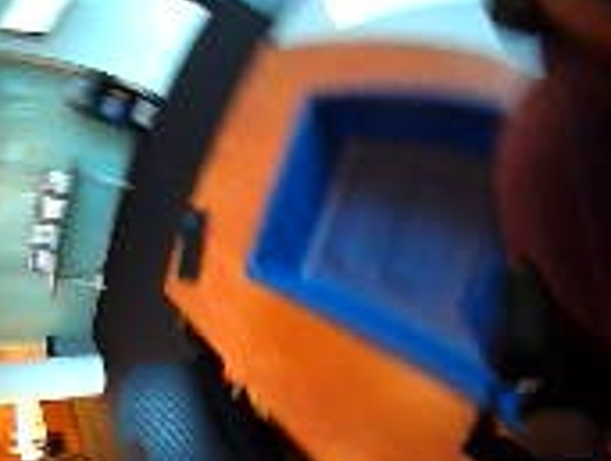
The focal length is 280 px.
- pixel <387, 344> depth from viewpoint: 214 millimeters
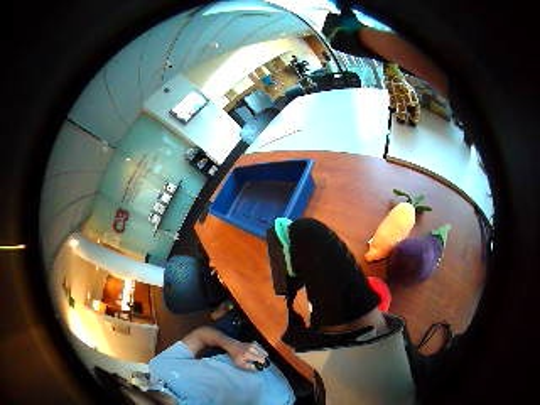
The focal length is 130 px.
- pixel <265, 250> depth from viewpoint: 400 millimeters
